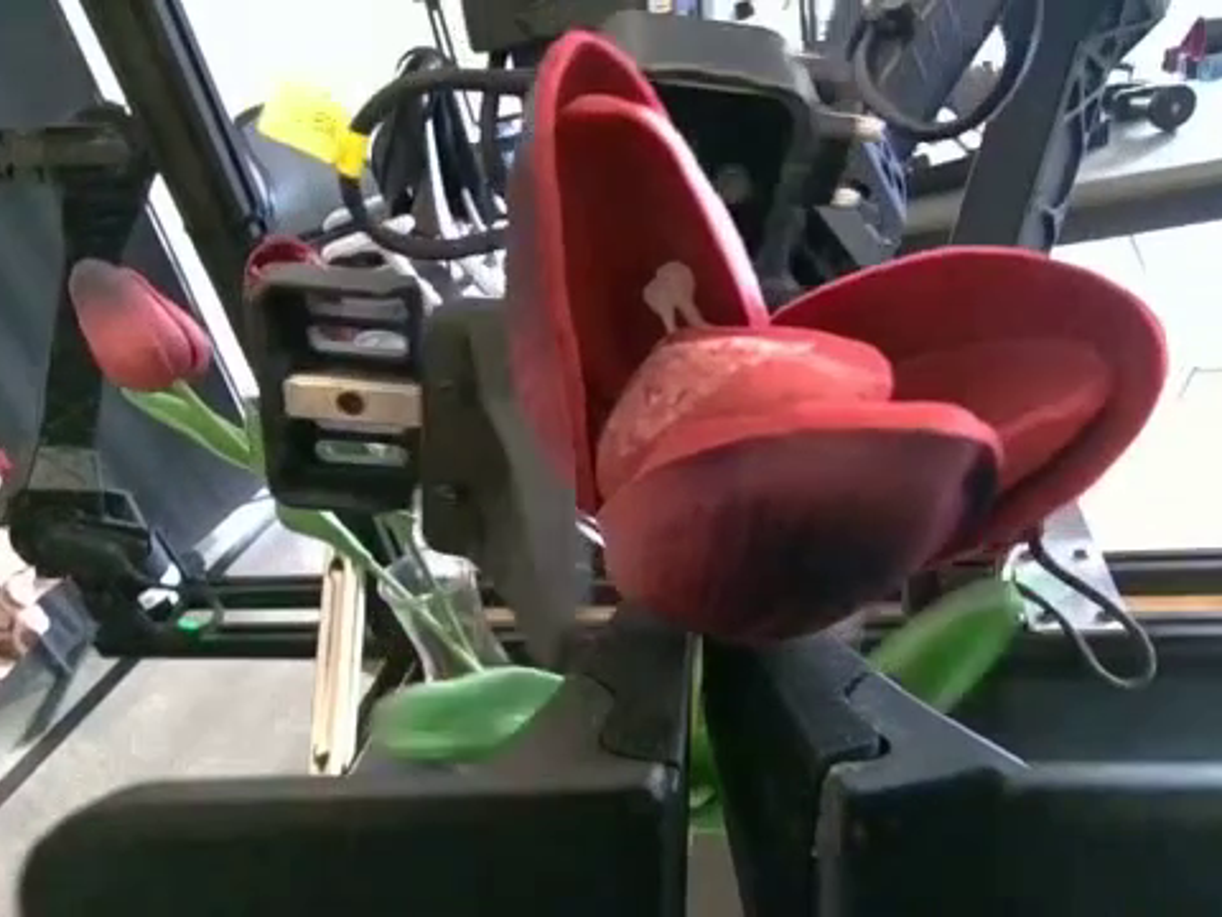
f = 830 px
Input: What's the dark red tulip seen at x=143, y=334's width?
Output: From the image, the width of the dark red tulip seen at x=143, y=334 is estimated at 1.3 in.
Input: For this image, determine the depth of the dark red tulip seen at x=143, y=334.
Output: Seen from the camera, the dark red tulip seen at x=143, y=334 lies at a depth of 10.7 in.
